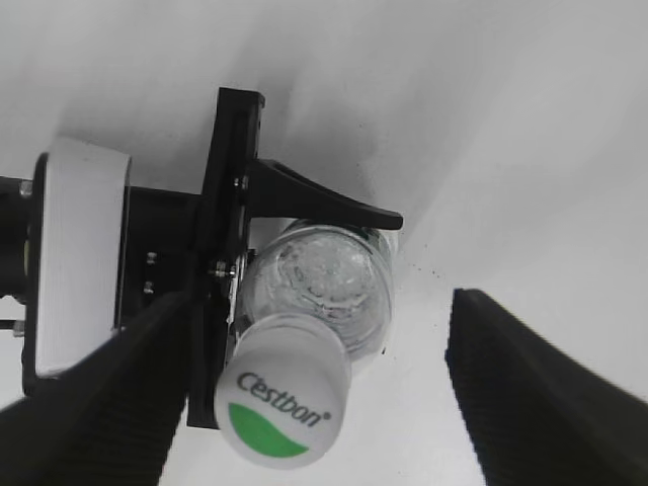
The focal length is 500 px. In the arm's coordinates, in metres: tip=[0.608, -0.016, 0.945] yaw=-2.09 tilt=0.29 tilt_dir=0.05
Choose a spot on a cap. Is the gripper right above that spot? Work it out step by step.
Cap: pixel (282, 403)
Spot straight below the gripper: (346, 260)
Error right in the image ~ -0.008 m
Error up in the image ~ -0.016 m
Image right, in the arm's axes = (cos(yaw), sin(yaw)) = (cos(-2.09), sin(-2.09)) = (-0.496, -0.868)
Image up, in the arm's axes = (-sin(yaw), cos(yaw)) = (0.868, -0.496)
Move = error right * image right + error up * image up = -0.008 * (-0.496, -0.868) + (-0.016) * (0.868, -0.496) = (-0.010, 0.015) m
Target = tip + move = (0.608, -0.016) + (-0.010, 0.015) = (0.598, -0.001) m
Length of the move = sqrt((-0.010)**2 + 0.015**2) = 0.018 m
Lined up (within 0.02 m)? 0.018 < 0.02, so yes
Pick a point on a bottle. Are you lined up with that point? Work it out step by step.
Bottle: pixel (325, 284)
Spot straight below the gripper: (346, 260)
Error right in the image ~ -0.008 m
Error up in the image ~ -0.009 m
Image right, in the arm's axes = (cos(yaw), sin(yaw)) = (cos(-2.09), sin(-2.09)) = (-0.496, -0.868)
Image up, in the arm's axes = (-sin(yaw), cos(yaw)) = (0.868, -0.496)
Move = error right * image right + error up * image up = -0.008 * (-0.496, -0.868) + (-0.009) * (0.868, -0.496) = (-0.004, 0.011) m
Target = tip + move = (0.608, -0.016) + (-0.004, 0.011) = (0.604, -0.005) m
Length of the move = sqrt((-0.004)**2 + 0.011**2) = 0.012 m
Lined up (within 0.02 m)? 0.012 < 0.02, so yes
